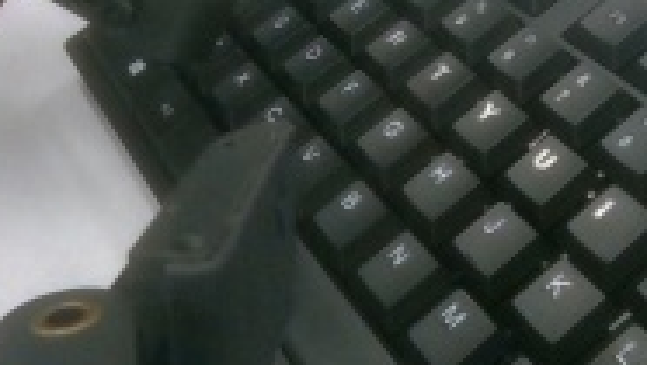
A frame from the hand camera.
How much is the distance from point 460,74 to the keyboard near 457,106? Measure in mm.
8 millimetres.
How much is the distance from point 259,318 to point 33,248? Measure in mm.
163 millimetres.
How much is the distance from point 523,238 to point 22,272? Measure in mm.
145 millimetres.
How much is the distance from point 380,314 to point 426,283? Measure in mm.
12 millimetres.
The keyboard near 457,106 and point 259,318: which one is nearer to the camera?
Point 259,318.
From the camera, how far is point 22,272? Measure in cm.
22.6 centimetres.
